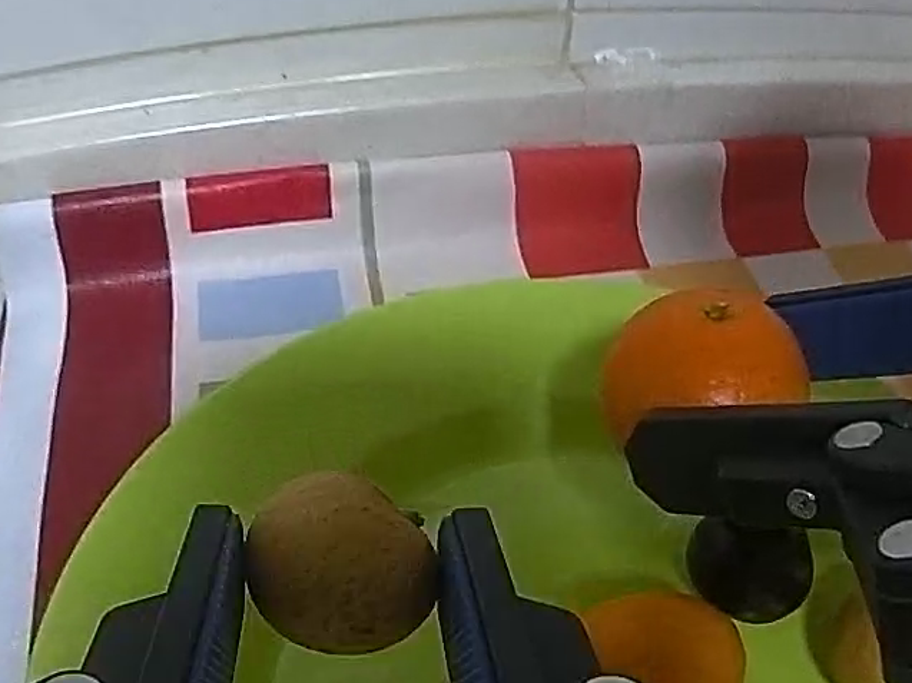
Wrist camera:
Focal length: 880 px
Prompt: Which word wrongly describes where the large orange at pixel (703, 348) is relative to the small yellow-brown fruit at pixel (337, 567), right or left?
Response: left

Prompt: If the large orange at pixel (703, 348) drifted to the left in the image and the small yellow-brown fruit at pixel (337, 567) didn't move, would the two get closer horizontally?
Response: yes

